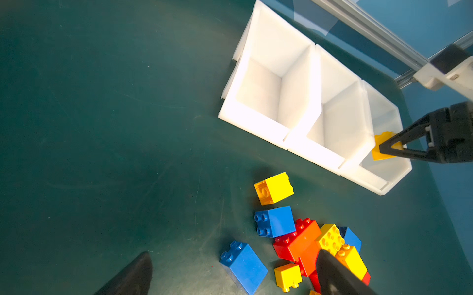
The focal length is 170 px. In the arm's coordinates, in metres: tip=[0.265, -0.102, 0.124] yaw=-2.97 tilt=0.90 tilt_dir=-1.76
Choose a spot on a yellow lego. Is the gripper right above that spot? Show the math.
Yellow lego: at (275, 189)
Spot straight below the gripper: (194, 232)
Gap right in the image ~ 0.099 m
Gap up in the image ~ 0.048 m
Image right, in the arm's axes = (cos(yaw), sin(yaw)) = (cos(-2.97), sin(-2.97)) = (-0.985, -0.171)
Image up, in the arm's axes = (-sin(yaw), cos(yaw)) = (0.171, -0.985)
Move = gap right * image right + gap up * image up = 0.099 * (-0.985, -0.171) + 0.048 * (0.171, -0.985) = (-0.089, -0.064) m
Target = tip + move = (0.265, -0.102) + (-0.089, -0.064) = (0.176, -0.166) m
Length of the move = sqrt((-0.089)**2 + (-0.064)**2) = 0.110 m
Lined up (within 0.02 m)? 0.110 >= 0.02, so no
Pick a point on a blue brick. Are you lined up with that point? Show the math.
Blue brick: at (245, 268)
Spot straight below the gripper: (194, 232)
Gap right in the image ~ 0.050 m
Gap up in the image ~ -0.033 m
Image right, in the arm's axes = (cos(yaw), sin(yaw)) = (cos(-2.97), sin(-2.97)) = (-0.985, -0.171)
Image up, in the arm's axes = (-sin(yaw), cos(yaw)) = (0.171, -0.985)
Move = gap right * image right + gap up * image up = 0.050 * (-0.985, -0.171) + (-0.033) * (0.171, -0.985) = (-0.055, 0.024) m
Target = tip + move = (0.265, -0.102) + (-0.055, 0.024) = (0.210, -0.078) m
Length of the move = sqrt((-0.055)**2 + 0.024**2) = 0.060 m
Lined up (within 0.02 m)? 0.060 >= 0.02, so no
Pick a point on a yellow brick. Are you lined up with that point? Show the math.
Yellow brick: at (347, 255)
Spot straight below the gripper: (194, 232)
Gap right in the image ~ 0.219 m
Gap up in the image ~ -0.034 m
Image right, in the arm's axes = (cos(yaw), sin(yaw)) = (cos(-2.97), sin(-2.97)) = (-0.985, -0.171)
Image up, in the arm's axes = (-sin(yaw), cos(yaw)) = (0.171, -0.985)
Move = gap right * image right + gap up * image up = 0.219 * (-0.985, -0.171) + (-0.034) * (0.171, -0.985) = (-0.222, -0.004) m
Target = tip + move = (0.265, -0.102) + (-0.222, -0.004) = (0.043, -0.106) m
Length of the move = sqrt((-0.222)**2 + (-0.004)**2) = 0.222 m
Lined up (within 0.02 m)? 0.222 >= 0.02, so no
